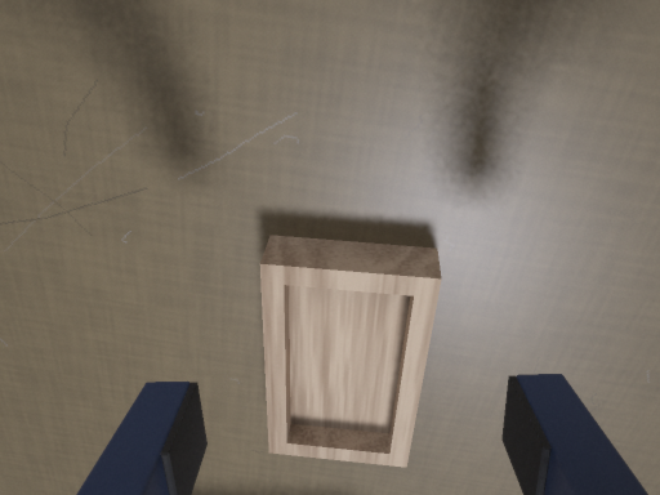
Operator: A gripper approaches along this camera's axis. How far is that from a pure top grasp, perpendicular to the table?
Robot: 34 deg.
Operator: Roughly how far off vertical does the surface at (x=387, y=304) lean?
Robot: 90 deg.
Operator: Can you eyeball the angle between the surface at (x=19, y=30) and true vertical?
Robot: 90 deg.
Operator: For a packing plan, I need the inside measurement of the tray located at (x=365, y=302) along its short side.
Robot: 3.4 centimetres.
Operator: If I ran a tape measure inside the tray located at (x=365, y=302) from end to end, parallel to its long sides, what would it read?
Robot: 6.6 centimetres.
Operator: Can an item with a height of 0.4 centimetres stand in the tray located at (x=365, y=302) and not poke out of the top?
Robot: Yes.
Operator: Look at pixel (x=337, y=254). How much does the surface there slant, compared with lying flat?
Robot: 90 deg.
